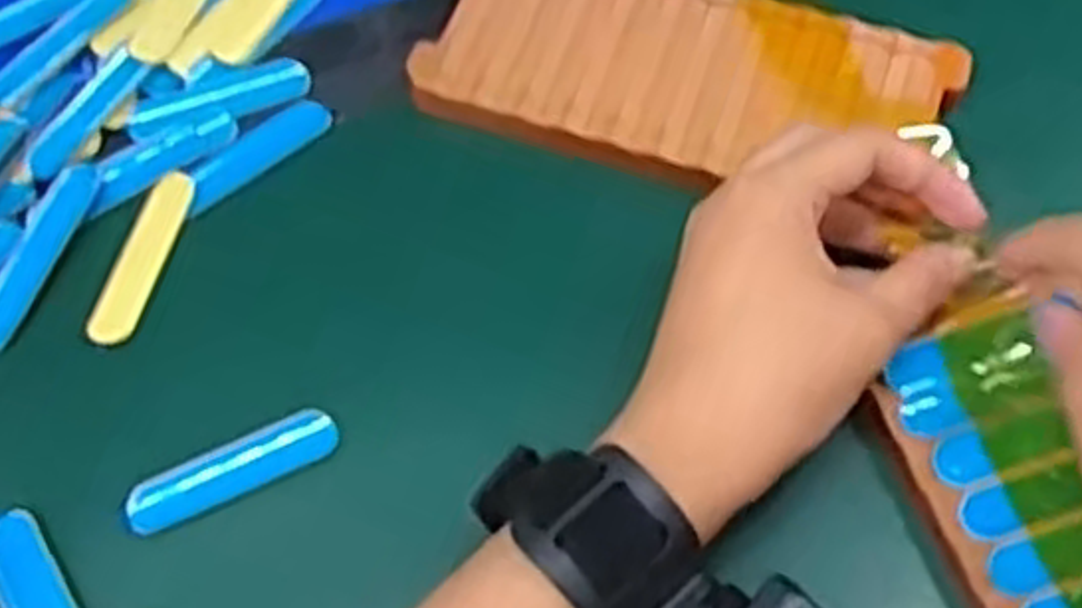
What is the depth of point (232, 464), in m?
0.388
